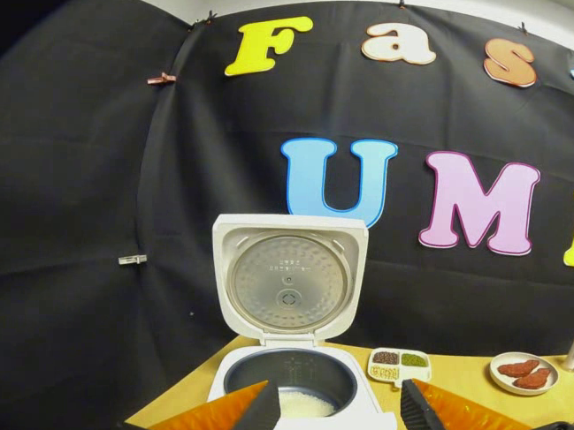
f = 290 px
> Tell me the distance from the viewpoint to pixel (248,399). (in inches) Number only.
4.4
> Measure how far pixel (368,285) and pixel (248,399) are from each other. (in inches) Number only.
27.0
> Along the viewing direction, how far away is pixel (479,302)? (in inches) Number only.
24.8
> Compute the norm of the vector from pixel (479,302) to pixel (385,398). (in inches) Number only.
17.0
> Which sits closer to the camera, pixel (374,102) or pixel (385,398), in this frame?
pixel (385,398)
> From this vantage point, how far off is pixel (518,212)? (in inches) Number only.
23.5
